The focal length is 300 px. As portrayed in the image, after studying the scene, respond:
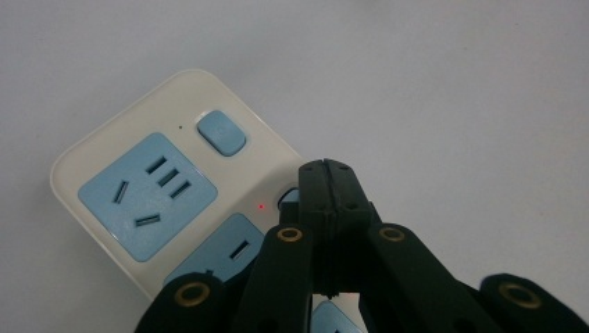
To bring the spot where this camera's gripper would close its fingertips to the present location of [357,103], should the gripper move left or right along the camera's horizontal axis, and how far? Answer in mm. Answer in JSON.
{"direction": "right", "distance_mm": 24}

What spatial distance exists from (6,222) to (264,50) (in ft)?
0.45

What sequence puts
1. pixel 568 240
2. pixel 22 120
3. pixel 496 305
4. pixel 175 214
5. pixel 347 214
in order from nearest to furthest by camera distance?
pixel 496 305
pixel 347 214
pixel 175 214
pixel 22 120
pixel 568 240

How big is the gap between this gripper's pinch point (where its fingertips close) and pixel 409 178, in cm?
6.3

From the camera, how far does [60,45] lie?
14.6cm

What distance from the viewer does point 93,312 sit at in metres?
0.12

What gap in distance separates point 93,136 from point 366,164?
11.7cm

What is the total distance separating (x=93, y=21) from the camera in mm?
152

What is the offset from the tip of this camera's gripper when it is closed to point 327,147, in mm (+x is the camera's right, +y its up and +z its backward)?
(7, 17, -38)

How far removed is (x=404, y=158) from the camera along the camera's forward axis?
15.6 centimetres

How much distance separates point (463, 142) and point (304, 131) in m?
0.09

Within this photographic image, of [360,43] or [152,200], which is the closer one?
[152,200]

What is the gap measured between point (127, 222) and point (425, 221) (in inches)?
5.10

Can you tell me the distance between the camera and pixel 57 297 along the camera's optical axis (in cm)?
11.6

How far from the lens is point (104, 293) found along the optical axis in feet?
0.39

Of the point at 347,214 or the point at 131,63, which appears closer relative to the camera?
the point at 347,214

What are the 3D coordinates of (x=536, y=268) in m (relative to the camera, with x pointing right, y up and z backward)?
(0.121, -0.051, -0.149)

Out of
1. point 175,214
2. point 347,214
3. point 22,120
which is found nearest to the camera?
point 347,214

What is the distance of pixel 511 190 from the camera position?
6.30 inches

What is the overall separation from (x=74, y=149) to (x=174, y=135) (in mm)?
33

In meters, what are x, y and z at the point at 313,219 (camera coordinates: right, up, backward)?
(0.005, -0.014, -0.078)

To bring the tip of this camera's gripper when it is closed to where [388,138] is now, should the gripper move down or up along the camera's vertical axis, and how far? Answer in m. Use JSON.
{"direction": "up", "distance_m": 0.023}

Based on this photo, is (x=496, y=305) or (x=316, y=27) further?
(x=316, y=27)

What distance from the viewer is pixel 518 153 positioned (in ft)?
0.55

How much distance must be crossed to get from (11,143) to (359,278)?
0.504 ft

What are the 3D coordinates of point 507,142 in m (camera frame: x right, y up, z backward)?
(0.120, 0.014, -0.169)

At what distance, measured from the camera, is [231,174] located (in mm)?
109
